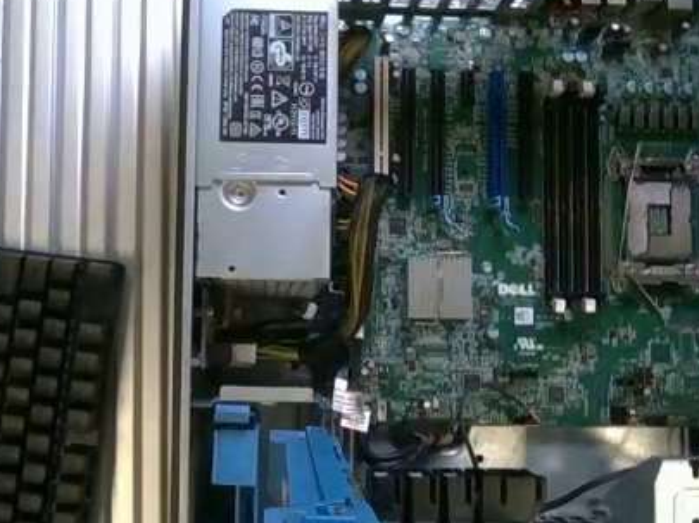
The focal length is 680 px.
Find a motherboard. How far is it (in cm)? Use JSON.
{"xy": [579, 263], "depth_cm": 46.7}
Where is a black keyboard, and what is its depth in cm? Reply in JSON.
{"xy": [19, 365], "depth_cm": 44.3}
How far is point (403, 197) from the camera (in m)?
0.469
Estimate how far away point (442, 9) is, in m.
0.471
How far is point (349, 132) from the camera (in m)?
0.465
